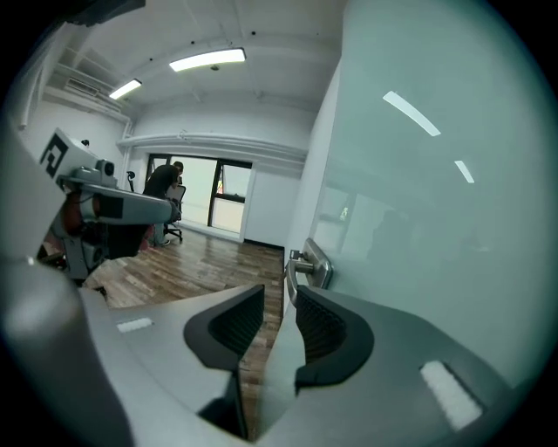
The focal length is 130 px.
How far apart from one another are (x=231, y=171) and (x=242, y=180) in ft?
1.061

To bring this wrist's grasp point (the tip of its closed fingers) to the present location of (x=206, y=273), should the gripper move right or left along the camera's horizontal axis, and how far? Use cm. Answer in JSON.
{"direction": "left", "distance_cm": 95.3}

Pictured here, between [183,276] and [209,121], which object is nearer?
[183,276]

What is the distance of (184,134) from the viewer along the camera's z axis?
1.823m

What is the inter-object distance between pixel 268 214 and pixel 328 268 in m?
2.420

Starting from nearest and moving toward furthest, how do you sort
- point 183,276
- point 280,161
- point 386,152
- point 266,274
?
point 386,152 < point 183,276 < point 266,274 < point 280,161

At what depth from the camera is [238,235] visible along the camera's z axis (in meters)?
2.812

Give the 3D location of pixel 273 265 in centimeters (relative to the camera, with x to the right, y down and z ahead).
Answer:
(-12.9, 73.5, 210.4)

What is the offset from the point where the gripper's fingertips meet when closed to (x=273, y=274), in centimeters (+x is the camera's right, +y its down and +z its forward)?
(-10.9, 73.6, 175.9)

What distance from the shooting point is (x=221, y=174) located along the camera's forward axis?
2.638 m

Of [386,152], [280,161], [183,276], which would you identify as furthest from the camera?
[280,161]

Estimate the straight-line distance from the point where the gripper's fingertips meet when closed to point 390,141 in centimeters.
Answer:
19.9

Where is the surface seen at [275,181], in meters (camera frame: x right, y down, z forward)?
(-0.117, -0.773, 2.471)

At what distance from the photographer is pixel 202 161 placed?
8.480 ft

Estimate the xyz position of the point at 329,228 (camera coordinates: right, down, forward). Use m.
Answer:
(0.105, 0.015, 0.279)

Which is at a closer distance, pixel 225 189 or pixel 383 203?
pixel 383 203

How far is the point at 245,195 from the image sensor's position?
2715 mm

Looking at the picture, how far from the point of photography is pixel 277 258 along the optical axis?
2384 mm

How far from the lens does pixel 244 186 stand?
267.9cm

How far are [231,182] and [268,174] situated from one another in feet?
2.798

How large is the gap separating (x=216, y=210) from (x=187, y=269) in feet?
5.412

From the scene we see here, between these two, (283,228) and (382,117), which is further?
(283,228)

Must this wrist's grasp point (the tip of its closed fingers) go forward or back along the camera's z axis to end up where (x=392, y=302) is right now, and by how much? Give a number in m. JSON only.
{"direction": "back", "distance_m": 0.022}

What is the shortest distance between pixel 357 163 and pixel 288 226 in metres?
2.475

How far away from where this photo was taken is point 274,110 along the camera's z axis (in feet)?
6.836

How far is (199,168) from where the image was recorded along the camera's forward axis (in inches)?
103.28

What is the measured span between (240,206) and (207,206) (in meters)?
0.801
